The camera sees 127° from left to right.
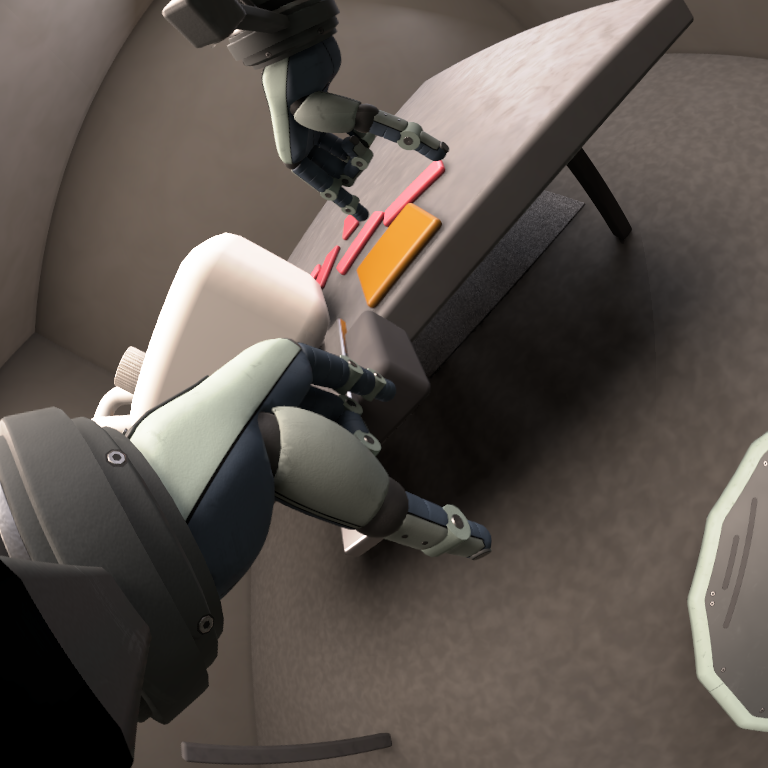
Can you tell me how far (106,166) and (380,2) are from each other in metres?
2.218

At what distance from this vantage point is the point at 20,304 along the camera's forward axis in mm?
1694

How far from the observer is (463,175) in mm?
363

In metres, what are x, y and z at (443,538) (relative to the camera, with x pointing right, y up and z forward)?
(0.019, -0.049, 0.102)

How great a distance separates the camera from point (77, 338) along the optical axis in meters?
2.301

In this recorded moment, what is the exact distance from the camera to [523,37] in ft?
1.436

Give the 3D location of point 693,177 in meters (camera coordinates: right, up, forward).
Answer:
(1.045, 0.697, 0.682)

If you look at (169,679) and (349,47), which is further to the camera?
(349,47)

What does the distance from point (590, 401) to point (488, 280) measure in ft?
2.520

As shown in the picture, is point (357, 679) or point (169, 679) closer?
point (169, 679)

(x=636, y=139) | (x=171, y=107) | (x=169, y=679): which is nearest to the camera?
(x=169, y=679)

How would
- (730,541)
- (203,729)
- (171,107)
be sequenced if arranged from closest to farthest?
(730,541) < (203,729) < (171,107)

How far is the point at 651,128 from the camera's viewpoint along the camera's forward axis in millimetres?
859

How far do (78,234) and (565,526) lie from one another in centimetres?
343.0

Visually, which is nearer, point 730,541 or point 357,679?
point 730,541

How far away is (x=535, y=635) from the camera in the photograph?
658 mm

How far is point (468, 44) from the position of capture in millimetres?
1532

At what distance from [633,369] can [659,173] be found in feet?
2.631

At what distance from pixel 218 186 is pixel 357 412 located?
252.0 centimetres

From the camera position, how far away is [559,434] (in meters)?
0.885

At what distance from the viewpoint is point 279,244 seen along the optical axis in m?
2.297

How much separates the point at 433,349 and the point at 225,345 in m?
1.205

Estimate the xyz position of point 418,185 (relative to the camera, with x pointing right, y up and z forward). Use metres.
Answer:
(0.049, 0.283, 0.437)
